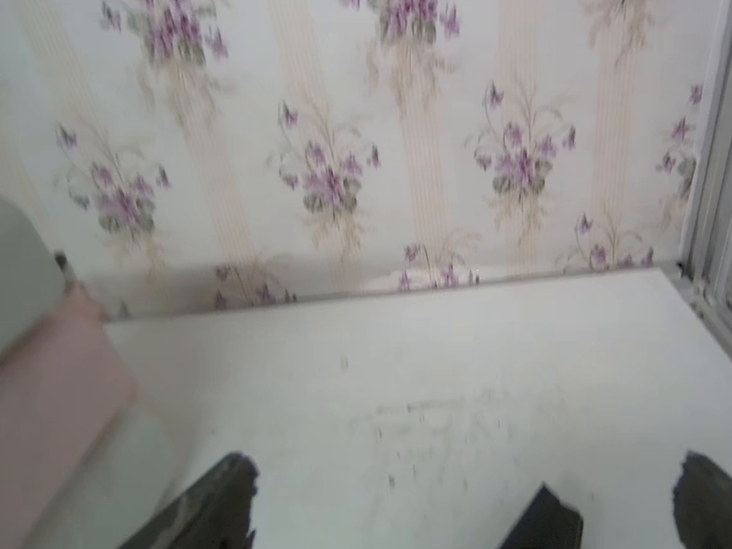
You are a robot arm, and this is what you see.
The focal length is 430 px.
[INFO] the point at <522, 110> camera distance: 450 mm
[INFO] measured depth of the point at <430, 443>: 346 mm
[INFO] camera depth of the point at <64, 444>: 289 mm
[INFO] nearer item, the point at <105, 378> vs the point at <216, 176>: the point at <105, 378>
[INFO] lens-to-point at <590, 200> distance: 484 mm
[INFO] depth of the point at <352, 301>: 513 mm
